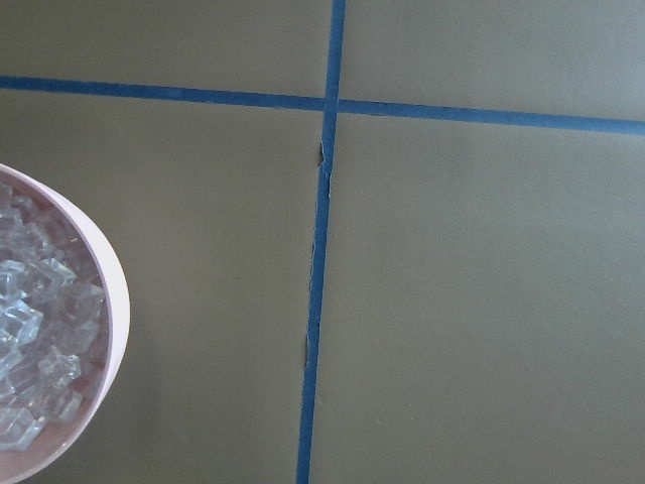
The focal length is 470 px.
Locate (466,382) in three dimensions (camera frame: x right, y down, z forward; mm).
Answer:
(113, 113, 370)

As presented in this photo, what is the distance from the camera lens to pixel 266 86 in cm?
36.0

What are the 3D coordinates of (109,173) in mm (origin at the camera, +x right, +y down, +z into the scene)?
(-167, -52, 363)

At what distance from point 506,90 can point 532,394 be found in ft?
0.788

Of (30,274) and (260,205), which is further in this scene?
(260,205)

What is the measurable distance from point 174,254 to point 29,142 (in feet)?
0.466

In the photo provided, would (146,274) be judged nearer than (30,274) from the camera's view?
No

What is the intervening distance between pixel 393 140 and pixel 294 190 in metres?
0.086

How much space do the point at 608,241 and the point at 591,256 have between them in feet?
0.058

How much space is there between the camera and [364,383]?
14.55 inches

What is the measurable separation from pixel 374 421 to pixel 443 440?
0.057 metres

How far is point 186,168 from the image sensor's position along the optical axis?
1.190 ft

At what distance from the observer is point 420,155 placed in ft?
1.188

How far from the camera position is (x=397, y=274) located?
0.366 m

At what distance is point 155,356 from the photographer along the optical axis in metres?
0.369

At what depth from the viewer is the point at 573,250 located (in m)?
0.365

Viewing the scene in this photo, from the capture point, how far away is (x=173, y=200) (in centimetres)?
36.4

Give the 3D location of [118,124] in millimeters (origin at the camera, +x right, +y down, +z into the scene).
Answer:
(-159, -90, 361)

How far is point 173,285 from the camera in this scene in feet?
1.202

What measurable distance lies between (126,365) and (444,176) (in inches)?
11.46
